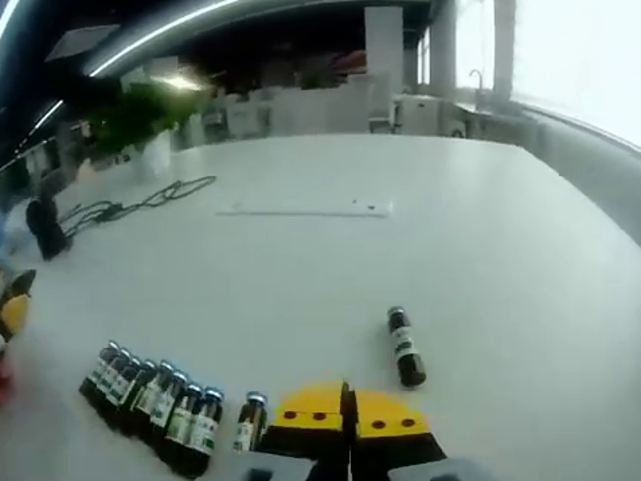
<question>Tell me: the surface at [418, 14] or the surface at [526, 132], which is nearer the camera? Tell me briefly.</question>
<answer>The surface at [526, 132], I think.</answer>
<question>What is the range offset of the surface at [535, 167] behind the loose medicine bottle seen at [401, 345]? Answer in a sentence.</question>
<answer>My estimate is 39.7 cm.</answer>
<question>Looking at this photo, what's the depth of the white table seen at [505, 254]? Answer in a sentence.</question>
<answer>It's about 28.9 cm away.</answer>
<question>Say how much deeper the surface at [422, 202] sits than the surface at [325, 414]. Tell me briefly.</question>
<answer>35.3 cm more distance.</answer>
<question>Depth of the surface at [328, 130] from the viewer? Tell me briefly.</question>
<answer>118.5 cm or so.</answer>
<question>The loose medicine bottle seen at [401, 345] and the white table seen at [505, 254]: distance? Answer in a sentence.</question>
<answer>They're about 20.0 cm apart.</answer>
<question>What's the depth of the surface at [465, 31] in this frame? Answer in a sentence.</question>
<answer>I'd estimate 249.7 cm.</answer>
